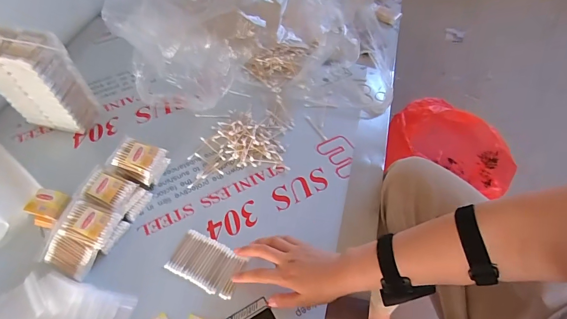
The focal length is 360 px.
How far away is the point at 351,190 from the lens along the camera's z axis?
66.2 cm

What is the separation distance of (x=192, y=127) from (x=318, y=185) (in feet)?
0.917

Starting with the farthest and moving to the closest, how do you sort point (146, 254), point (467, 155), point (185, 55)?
point (467, 155) > point (185, 55) > point (146, 254)

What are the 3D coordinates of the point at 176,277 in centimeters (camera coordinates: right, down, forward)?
(-16.3, 18.0, 55.0)

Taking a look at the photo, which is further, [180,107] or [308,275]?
[180,107]

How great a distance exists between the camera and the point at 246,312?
0.529 metres

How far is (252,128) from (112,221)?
0.292 metres

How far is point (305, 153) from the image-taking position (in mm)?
697

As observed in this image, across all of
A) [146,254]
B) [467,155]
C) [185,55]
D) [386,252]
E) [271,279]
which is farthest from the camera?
[467,155]

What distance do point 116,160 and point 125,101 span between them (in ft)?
0.689

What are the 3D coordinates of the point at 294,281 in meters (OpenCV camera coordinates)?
(0.015, 0.167, 0.498)

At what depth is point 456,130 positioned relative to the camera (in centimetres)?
114.4

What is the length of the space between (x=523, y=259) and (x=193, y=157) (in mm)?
530

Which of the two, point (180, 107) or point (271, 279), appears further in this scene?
point (180, 107)

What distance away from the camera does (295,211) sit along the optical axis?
24.86 inches

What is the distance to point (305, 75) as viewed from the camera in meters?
0.812

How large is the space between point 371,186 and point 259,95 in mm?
300

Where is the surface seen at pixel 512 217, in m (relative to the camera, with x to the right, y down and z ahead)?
(0.211, 0.054, 0.334)

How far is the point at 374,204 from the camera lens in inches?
25.52

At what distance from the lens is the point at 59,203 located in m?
0.587

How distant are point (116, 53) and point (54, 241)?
0.523 metres

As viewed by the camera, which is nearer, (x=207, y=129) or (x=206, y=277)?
(x=206, y=277)

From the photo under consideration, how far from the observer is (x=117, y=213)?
0.561 meters
